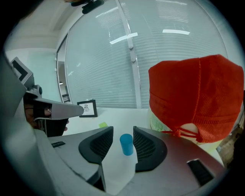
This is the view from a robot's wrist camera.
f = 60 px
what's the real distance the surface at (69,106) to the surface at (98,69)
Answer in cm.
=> 47.3
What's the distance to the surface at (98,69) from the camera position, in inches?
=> 18.1
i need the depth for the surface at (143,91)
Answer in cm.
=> 37.9
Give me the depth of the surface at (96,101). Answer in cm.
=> 56.1
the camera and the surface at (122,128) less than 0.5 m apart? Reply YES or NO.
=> YES
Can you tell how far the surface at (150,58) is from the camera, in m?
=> 0.305
